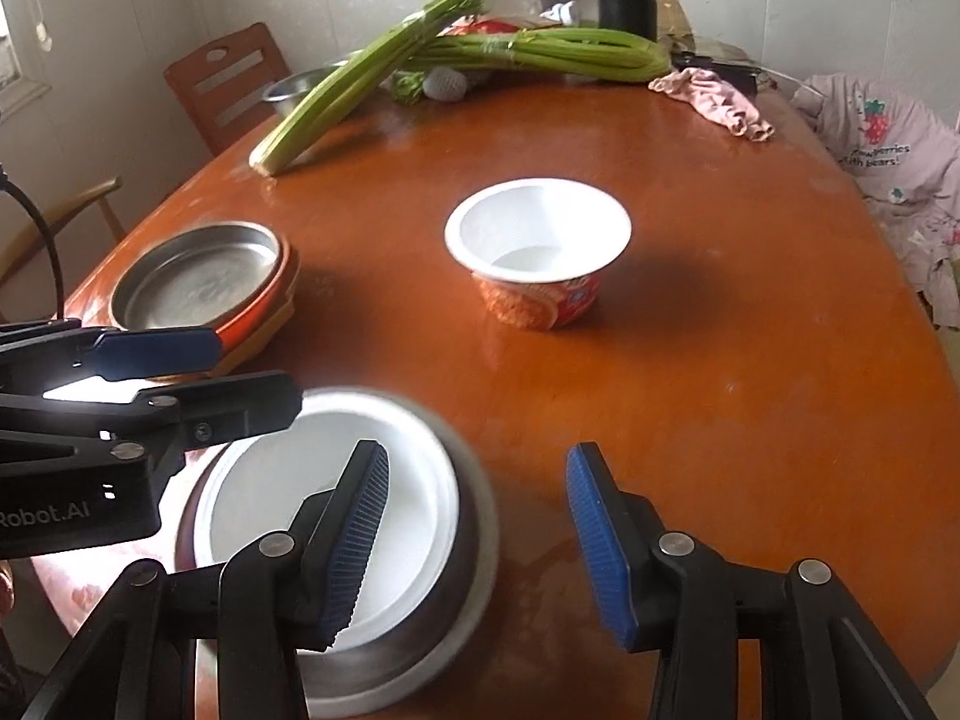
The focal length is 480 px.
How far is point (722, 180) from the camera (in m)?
0.400
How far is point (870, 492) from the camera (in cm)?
17.8
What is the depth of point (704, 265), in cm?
31.5
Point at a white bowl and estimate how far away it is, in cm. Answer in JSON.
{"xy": [530, 227], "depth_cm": 32.6}
